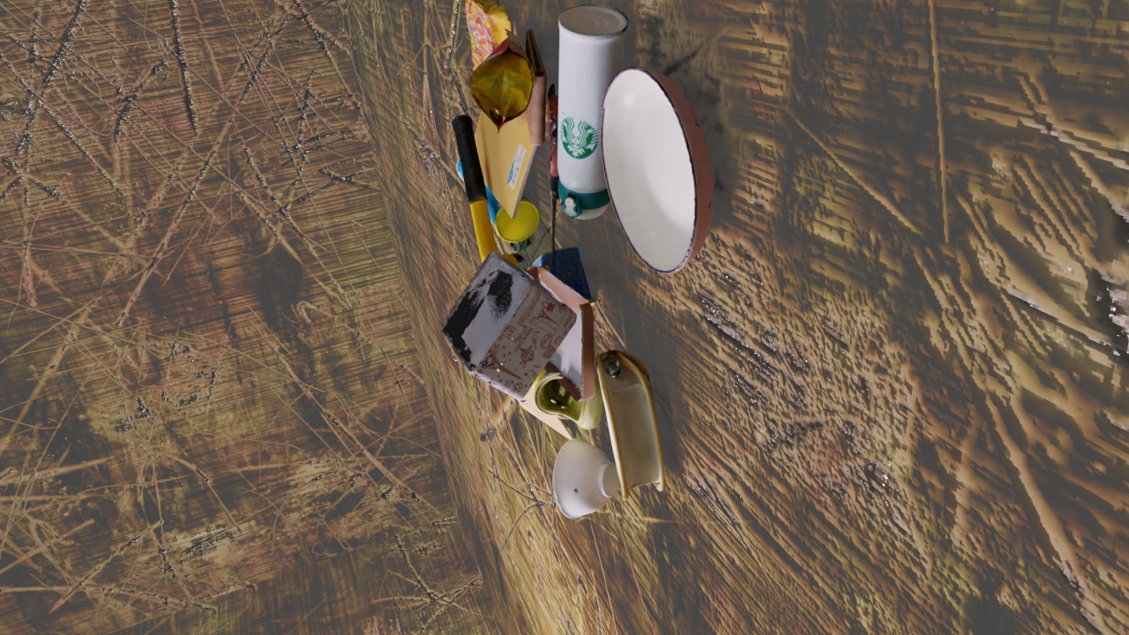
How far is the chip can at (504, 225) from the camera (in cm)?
128.3
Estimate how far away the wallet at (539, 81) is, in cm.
102.9
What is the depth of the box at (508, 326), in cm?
102.9
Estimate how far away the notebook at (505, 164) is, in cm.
118.9
